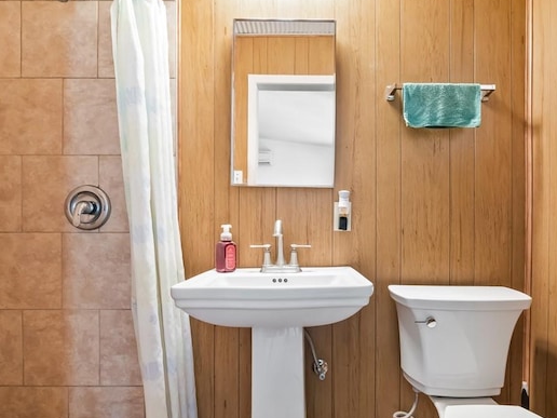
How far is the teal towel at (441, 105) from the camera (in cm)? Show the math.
Edges: (402, 105), (481, 105)
Actual span ≈ 31.9 cm
Apparent span = 481 - 402 = 79 px
Focal length ≈ 340 px
Depth = focal length * actual span / apparent span = 340 * 31.9 / 79 = 137.3 cm
